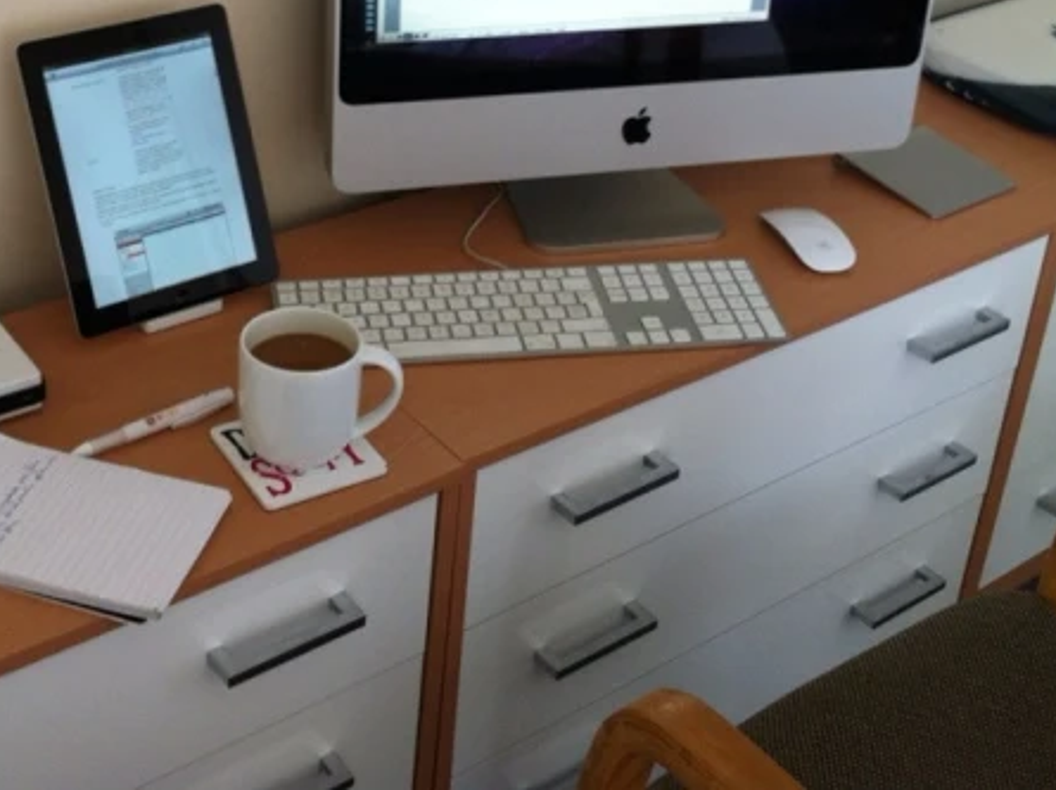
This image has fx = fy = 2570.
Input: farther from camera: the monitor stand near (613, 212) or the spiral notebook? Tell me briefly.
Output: The monitor stand, by depth.
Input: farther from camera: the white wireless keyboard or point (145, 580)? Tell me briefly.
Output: The white wireless keyboard, by depth.
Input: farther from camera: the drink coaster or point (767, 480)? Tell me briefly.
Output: Point (767, 480), by depth.
